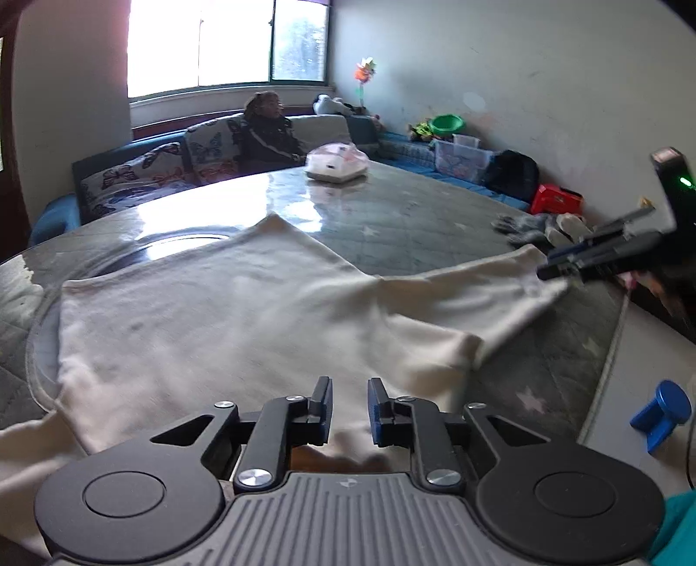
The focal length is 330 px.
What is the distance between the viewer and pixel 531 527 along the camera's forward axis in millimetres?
40

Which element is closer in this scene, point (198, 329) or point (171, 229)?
point (198, 329)

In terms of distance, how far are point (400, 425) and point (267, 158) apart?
1.847 meters

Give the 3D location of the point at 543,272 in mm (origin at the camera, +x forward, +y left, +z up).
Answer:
(277, -191, 33)

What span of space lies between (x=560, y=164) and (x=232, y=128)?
205.8 centimetres

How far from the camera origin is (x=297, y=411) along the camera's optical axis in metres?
0.103

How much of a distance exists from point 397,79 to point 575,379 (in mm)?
2835

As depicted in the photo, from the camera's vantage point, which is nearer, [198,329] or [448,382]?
[448,382]

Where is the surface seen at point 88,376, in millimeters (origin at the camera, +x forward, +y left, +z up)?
(173, 190, -51)

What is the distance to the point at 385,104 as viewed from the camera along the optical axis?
2428 millimetres

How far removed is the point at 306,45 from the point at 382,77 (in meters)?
0.923

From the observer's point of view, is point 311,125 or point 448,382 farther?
point 311,125

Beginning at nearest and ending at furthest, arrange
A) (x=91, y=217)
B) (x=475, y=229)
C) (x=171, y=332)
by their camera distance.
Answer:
(x=171, y=332)
(x=475, y=229)
(x=91, y=217)

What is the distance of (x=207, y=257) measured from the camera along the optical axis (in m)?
0.323

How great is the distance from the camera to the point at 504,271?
309mm

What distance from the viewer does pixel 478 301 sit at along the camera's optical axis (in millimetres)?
266

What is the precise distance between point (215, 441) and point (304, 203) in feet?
1.465

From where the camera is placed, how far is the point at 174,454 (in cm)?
6.3

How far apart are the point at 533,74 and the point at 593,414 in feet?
7.583

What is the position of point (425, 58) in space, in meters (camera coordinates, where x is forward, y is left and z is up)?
(1.953, -0.598, 1.967)

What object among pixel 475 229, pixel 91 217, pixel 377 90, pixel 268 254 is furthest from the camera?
pixel 377 90

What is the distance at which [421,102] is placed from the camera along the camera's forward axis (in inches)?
85.78

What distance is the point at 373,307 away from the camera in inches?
9.66
